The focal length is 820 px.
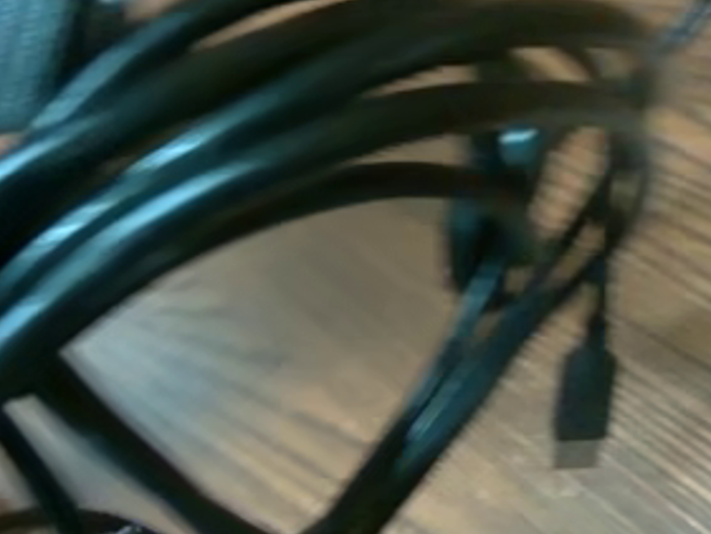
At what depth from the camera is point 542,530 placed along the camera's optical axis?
0.884 ft

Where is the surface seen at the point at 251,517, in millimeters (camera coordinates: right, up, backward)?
(-45, -110, -362)

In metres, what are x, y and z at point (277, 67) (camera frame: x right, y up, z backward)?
(-0.007, 0.020, -0.084)

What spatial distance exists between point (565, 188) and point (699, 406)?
0.092 metres

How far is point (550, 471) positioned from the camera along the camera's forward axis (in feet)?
0.893

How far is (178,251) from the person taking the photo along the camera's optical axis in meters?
0.083

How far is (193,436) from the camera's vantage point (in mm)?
400

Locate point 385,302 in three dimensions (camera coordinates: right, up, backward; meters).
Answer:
(0.013, -0.015, -0.338)

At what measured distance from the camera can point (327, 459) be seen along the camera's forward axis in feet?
1.116

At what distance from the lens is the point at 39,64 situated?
78 millimetres

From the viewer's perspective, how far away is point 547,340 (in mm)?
284

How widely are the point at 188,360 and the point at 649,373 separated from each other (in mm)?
238

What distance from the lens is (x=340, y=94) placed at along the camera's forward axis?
8.3cm

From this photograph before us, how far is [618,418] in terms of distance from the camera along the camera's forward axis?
261 mm
